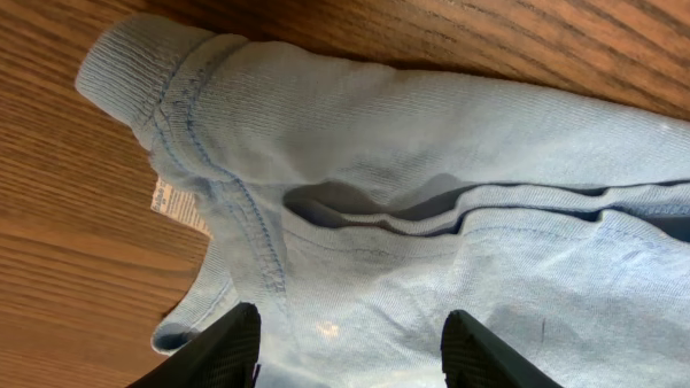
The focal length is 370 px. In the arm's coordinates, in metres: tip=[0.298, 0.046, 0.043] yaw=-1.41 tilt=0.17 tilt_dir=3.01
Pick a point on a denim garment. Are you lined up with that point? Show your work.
Denim garment: at (417, 194)
Spot straight below the gripper: (358, 212)
Offset right in the picture ≈ 0.020 m
Offset up in the picture ≈ 0.008 m
Picture right, in the arm's axes = (cos(yaw), sin(yaw)) = (cos(-1.41), sin(-1.41)) = (0.160, -0.987)
Picture up, in the arm's axes = (-sin(yaw), cos(yaw)) = (0.987, 0.160)
Move = offset right × picture right + offset up × picture up = 0.020 × (0.160, -0.987) + 0.008 × (0.987, 0.160) = (0.011, -0.018) m
Goal = tip + move = (0.298, 0.046) + (0.011, -0.018) = (0.309, 0.028) m
Distance to move = √(0.011² + (-0.018)²) = 0.021 m
Lined up (within 0.02 m)? 0.021 ≥ 0.02, so no
